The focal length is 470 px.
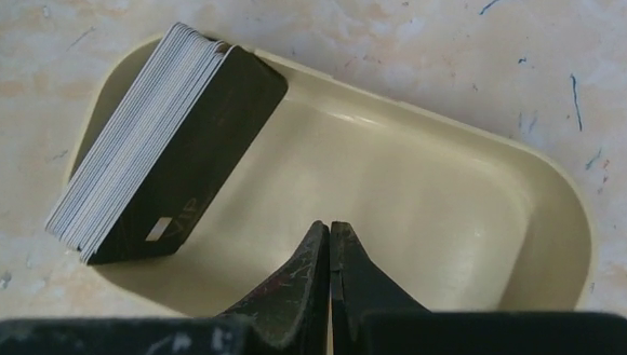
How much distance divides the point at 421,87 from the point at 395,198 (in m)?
0.050

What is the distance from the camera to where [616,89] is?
19.0 cm

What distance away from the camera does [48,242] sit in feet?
0.747

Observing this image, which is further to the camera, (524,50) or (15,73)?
(15,73)

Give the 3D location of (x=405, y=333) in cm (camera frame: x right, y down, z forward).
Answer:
(0.7, 1.1, 3.3)

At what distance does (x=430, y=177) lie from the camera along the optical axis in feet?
0.662

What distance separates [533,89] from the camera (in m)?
0.195

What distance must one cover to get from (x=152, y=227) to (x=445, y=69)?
13.7cm

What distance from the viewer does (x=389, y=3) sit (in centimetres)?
20.4

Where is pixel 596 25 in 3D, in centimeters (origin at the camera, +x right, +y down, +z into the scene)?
(12.2, -6.6, 19.1)

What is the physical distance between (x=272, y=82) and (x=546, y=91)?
11.7cm

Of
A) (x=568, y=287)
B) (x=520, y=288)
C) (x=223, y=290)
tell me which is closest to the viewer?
(x=568, y=287)

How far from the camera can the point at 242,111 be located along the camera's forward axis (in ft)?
0.601

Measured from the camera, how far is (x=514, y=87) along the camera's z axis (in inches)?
7.73

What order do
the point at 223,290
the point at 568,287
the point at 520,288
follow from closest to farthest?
the point at 568,287 < the point at 520,288 < the point at 223,290

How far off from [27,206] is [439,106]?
0.647ft

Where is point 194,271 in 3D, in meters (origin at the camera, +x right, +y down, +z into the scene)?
(-0.053, 0.042, 0.215)

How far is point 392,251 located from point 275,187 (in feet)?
0.196

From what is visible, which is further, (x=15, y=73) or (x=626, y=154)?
(x=15, y=73)

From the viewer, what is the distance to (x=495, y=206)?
0.198 m

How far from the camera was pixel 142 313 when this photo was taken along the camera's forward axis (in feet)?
0.729

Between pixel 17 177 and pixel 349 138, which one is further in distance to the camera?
pixel 17 177

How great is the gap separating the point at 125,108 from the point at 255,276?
0.095 meters
